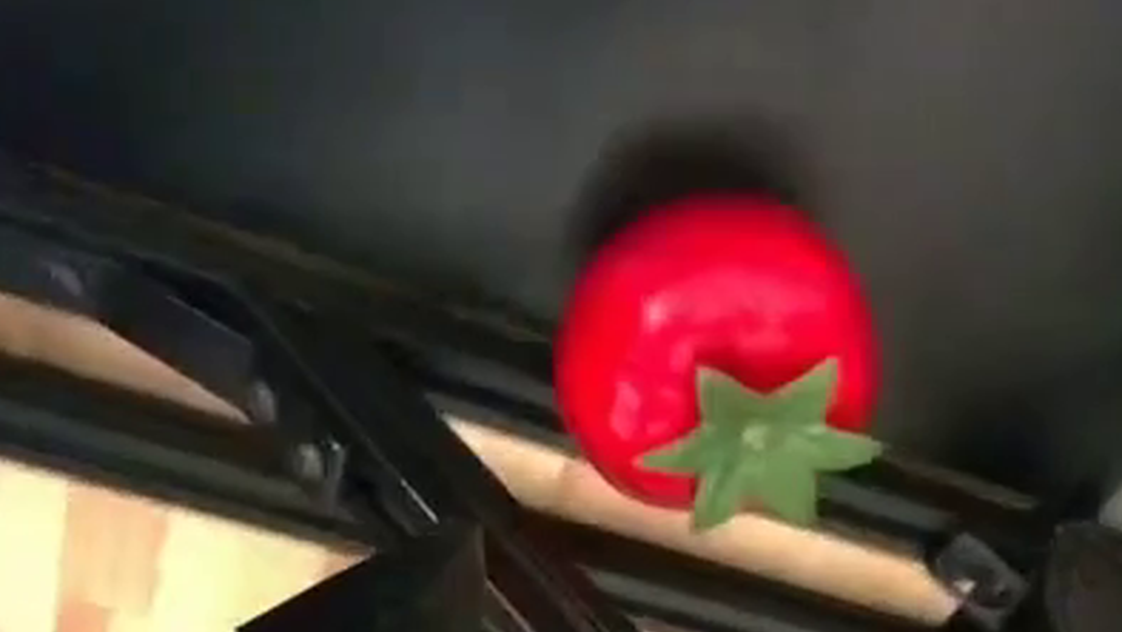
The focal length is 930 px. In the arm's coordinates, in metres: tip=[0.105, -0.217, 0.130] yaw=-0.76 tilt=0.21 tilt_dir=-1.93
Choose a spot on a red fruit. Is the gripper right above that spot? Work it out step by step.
Red fruit: pixel (719, 345)
Spot straight below the gripper: (711, 277)
Error right in the image ≈ 0.001 m
Error up in the image ≈ -0.013 m
Image right, in the arm's axes = (cos(yaw), sin(yaw)) = (cos(-0.76), sin(-0.76)) = (0.725, -0.689)
Image up, in the arm's axes = (-sin(yaw), cos(yaw)) = (0.689, 0.725)
Move = error right · image right + error up · image up = 0.001 · (0.725, -0.689) + (-0.013) · (0.689, 0.725) = (-0.008, -0.010) m
Target = tip + move = (0.105, -0.217) + (-0.008, -0.010) = (0.097, -0.227) m
Distance to move = √((-0.008)² + (-0.010)²) = 0.013 m
Lined up (within 0.02 m)? 0.013 < 0.02, so yes
